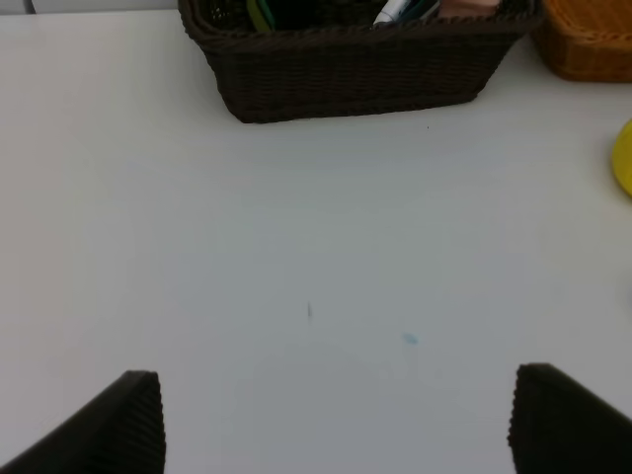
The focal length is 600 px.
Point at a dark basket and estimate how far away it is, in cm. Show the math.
Pixel: (355, 69)
Edge pixels: (207, 61), (501, 61)
Apparent size = 501 - 207 = 294 px
True size ~ 25.3 cm
Distance from the camera = focal length * true size / apparent size = 600 * 25.3 / 294 = 51.6 cm
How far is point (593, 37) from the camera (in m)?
0.558
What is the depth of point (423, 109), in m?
0.574
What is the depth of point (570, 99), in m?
0.603
